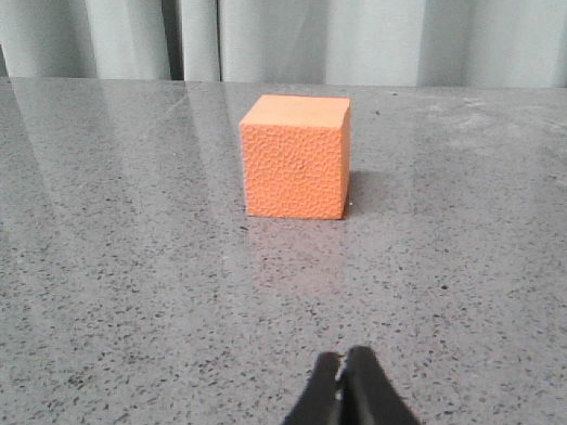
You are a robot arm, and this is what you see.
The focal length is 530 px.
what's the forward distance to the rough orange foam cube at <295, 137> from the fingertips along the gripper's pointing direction The along-axis distance from the fingertips to the rough orange foam cube at <295, 137> works out to 21.1 cm.
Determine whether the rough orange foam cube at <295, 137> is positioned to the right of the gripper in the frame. No
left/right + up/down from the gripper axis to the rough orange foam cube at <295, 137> The alignment correction needed for the rough orange foam cube at <295, 137> in the gripper's frame is 3.2 cm to the left and 2.1 cm up.
